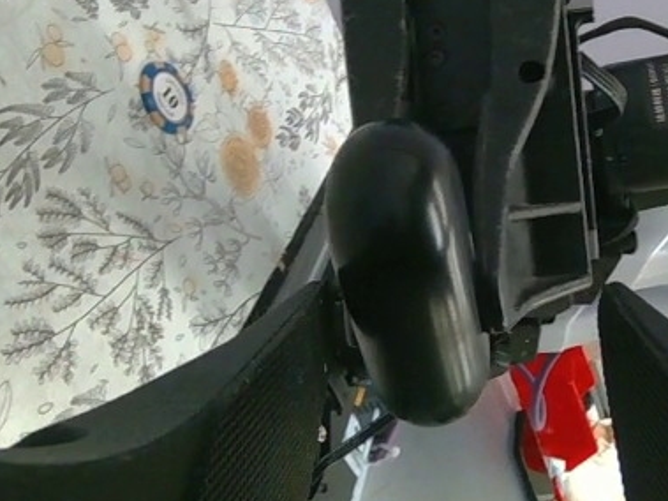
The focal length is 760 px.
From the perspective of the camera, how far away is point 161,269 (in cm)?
40.0

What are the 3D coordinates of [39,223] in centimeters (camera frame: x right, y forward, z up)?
(-11.8, 33.8, 1.2)

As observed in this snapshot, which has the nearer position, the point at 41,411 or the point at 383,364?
the point at 383,364

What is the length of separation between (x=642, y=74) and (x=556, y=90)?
92 mm

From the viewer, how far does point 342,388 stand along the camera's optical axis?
50.7cm

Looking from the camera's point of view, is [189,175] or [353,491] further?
[353,491]

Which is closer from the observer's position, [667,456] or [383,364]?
[667,456]

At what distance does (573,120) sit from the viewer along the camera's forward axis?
0.216 m

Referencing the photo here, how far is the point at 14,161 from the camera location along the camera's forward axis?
333mm

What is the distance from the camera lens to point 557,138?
21.6 centimetres

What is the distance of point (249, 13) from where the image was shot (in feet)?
1.712

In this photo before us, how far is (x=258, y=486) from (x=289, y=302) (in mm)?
38

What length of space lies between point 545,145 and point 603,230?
0.125m

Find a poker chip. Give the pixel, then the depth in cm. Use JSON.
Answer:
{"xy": [164, 94], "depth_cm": 42.5}

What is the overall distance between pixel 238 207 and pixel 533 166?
27.8 centimetres

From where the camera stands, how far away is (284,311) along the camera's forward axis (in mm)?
129

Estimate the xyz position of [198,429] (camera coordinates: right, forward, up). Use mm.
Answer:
(-13, 83, -18)

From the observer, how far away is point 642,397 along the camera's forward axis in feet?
0.343
